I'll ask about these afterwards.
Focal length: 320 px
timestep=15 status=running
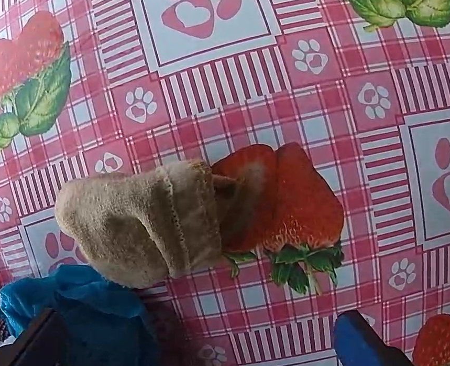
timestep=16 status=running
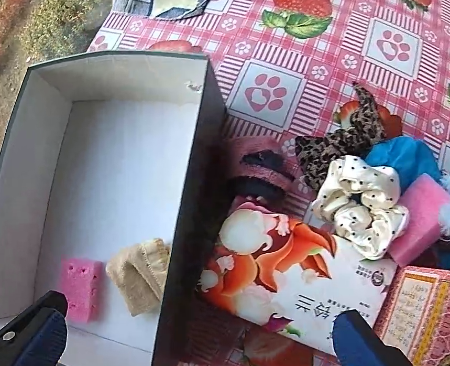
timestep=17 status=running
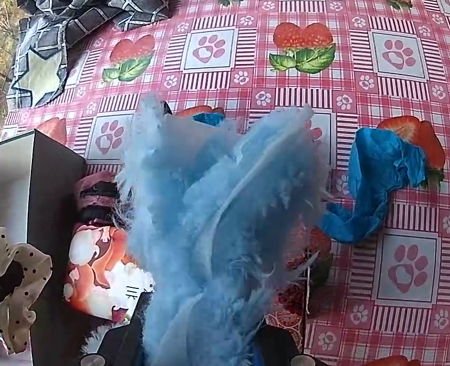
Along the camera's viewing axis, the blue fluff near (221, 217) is 9 centimeters out.
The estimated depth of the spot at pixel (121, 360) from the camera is 7 centimeters.
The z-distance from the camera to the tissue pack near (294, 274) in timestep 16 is 24 centimeters.
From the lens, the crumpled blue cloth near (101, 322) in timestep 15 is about 15 centimeters away.
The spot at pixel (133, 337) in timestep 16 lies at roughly 31 centimeters from the camera.
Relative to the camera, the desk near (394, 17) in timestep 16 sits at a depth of 34 centimeters.
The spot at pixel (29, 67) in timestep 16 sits 29 centimeters from the camera.
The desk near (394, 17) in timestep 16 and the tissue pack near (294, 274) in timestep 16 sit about 35 centimeters from each other.
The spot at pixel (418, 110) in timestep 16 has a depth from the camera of 31 centimeters.
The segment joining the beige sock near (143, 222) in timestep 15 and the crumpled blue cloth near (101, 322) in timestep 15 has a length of 7 centimeters.
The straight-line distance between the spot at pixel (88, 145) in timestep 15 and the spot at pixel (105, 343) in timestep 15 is 11 centimeters.
